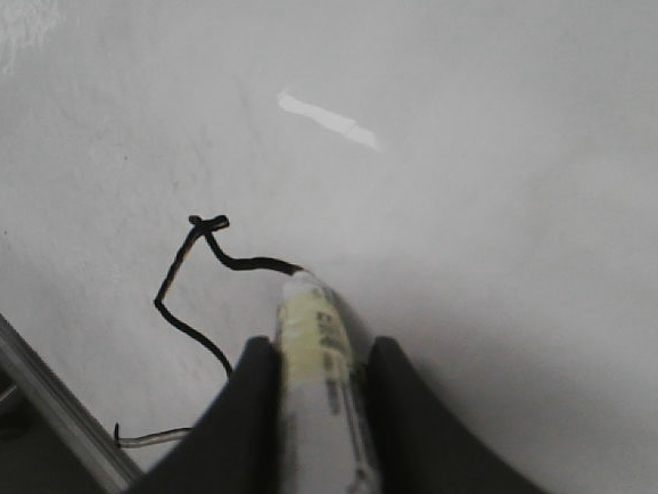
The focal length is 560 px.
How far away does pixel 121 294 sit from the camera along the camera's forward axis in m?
0.229

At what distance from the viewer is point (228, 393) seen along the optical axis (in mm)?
91

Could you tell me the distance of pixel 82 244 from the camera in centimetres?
24.0

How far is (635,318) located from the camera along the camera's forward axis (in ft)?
0.425

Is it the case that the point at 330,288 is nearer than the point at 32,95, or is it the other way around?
the point at 330,288

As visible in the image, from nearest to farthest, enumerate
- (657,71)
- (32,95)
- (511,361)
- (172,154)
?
(657,71), (511,361), (172,154), (32,95)

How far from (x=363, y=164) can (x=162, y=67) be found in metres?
0.091

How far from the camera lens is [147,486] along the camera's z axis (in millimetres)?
68

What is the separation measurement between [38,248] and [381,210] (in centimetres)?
18.0

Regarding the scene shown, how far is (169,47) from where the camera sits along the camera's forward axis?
0.198 m

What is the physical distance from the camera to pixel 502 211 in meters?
0.142

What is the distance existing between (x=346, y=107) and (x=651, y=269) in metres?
0.088

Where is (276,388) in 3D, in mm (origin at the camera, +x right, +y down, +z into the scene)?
(-9, 24, 95)

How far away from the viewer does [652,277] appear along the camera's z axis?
4.99 inches

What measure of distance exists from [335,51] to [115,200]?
0.114 metres

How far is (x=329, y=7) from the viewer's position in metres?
0.161

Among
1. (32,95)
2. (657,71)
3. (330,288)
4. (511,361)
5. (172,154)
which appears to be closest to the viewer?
(657,71)

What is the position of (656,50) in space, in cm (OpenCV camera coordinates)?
(7.1, -4.2, 12.1)

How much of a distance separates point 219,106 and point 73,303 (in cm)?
12.0

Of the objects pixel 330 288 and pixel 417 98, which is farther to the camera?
pixel 330 288

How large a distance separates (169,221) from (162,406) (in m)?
0.074

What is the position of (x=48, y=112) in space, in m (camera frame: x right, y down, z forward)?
(-0.122, -0.059, 0.243)
